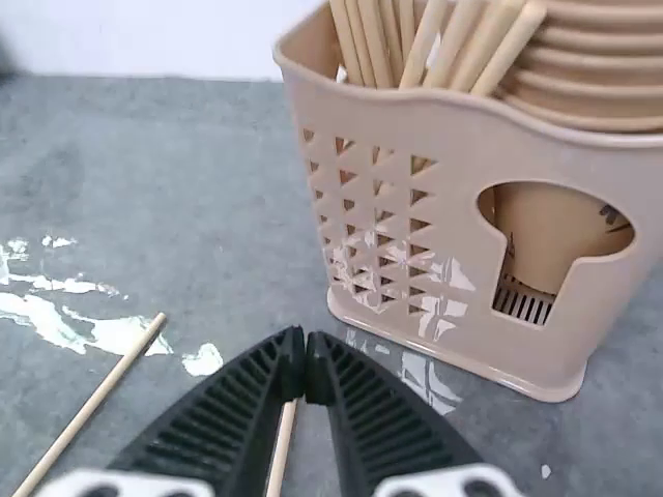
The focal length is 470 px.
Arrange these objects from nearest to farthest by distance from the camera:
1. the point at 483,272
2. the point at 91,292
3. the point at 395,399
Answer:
the point at 395,399, the point at 483,272, the point at 91,292

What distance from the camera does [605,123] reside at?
0.399ft

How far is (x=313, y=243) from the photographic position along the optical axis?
0.32m

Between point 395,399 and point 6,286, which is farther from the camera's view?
point 6,286

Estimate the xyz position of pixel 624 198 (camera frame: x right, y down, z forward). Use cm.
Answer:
(8.1, -1.5, 13.5)

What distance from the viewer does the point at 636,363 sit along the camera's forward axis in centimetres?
24.6

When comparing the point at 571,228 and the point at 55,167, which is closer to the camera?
the point at 571,228

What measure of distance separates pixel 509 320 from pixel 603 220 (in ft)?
0.24

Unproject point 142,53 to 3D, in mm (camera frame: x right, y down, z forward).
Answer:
(-213, -208, 499)

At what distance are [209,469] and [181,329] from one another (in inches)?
8.69

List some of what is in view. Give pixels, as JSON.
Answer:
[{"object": "stick", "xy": [281, 448]}]

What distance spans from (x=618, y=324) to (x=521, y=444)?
3.71 inches

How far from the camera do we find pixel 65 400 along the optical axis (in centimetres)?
26.0

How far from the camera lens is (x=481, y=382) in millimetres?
247

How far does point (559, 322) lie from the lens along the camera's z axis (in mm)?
191

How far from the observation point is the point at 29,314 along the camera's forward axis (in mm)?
303

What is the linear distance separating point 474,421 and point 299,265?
0.14m

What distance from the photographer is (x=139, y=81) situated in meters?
0.51
